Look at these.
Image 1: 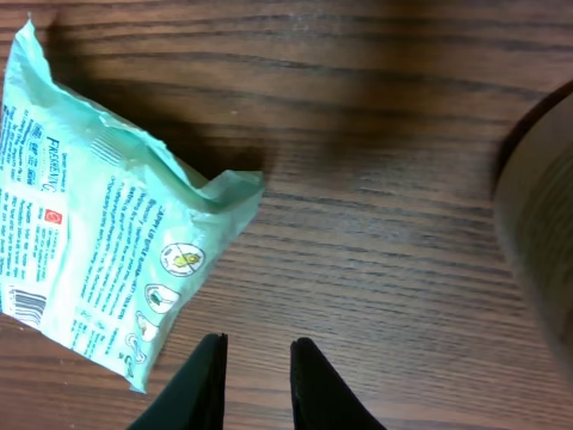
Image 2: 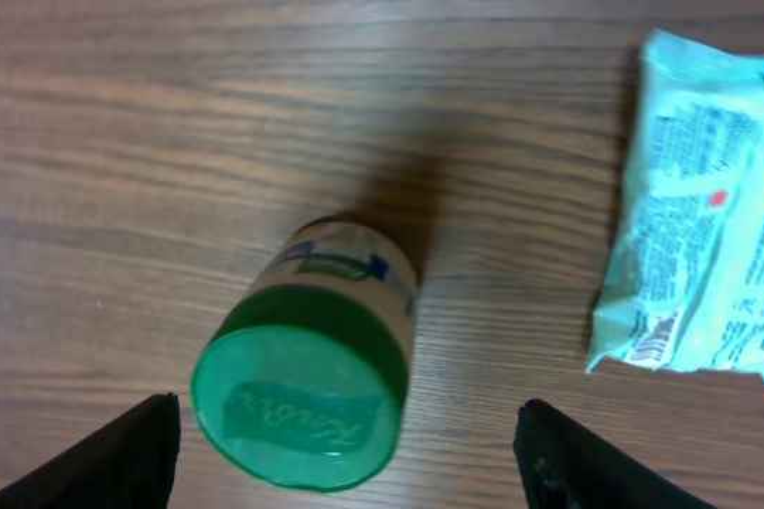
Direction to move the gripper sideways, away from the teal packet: left.
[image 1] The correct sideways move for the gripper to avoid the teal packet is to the right.
